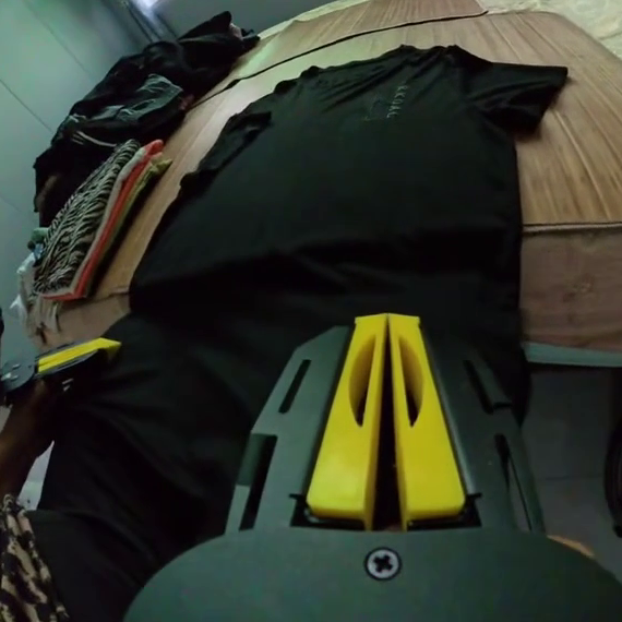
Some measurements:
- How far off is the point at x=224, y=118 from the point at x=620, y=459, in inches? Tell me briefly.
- A string stretched from the point at x=620, y=459 to the point at x=224, y=118 would measure 52.8in.
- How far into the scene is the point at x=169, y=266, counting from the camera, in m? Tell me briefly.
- Measured from the camera, the point at x=169, y=266 is 0.484m away.
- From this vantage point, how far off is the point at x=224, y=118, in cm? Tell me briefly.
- From where the picture was taken, the point at x=224, y=118 is about 74.9cm away.
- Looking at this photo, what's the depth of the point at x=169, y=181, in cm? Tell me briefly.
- The distance from the camera to the point at x=169, y=181 is 70.6cm.
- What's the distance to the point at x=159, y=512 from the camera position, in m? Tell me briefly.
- From the lens, the point at x=159, y=512 is about 0.283m away.
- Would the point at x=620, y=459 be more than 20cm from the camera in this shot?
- Yes
